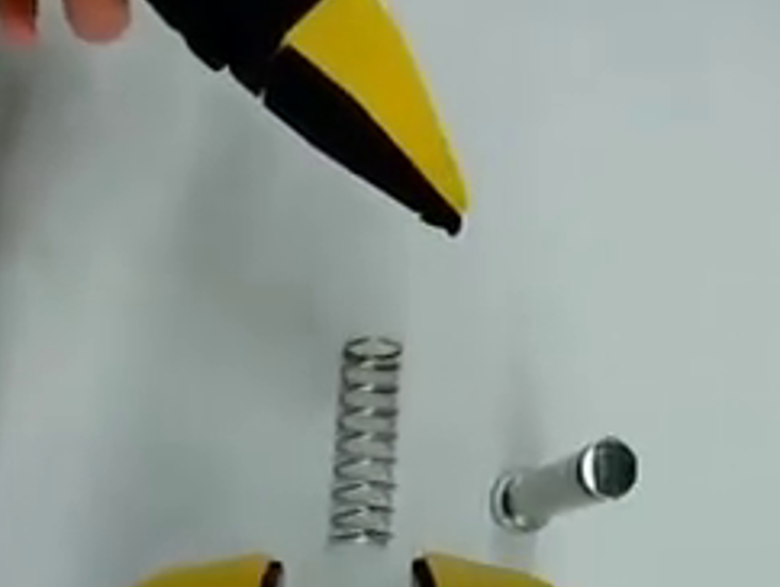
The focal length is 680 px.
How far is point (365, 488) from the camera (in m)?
0.165
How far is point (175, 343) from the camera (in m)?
0.182
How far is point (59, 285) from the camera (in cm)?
19.0
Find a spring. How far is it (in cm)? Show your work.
Location: (372, 359)
Edges: (360, 539), (371, 336)
Apparent span = √((371 − 360)² + (539 − 336)²) = 203 px
Actual span ≈ 5.3 cm
Depth = focal length × actual span ÷ apparent span = 680 × 5.3 ÷ 203 = 17.8 cm
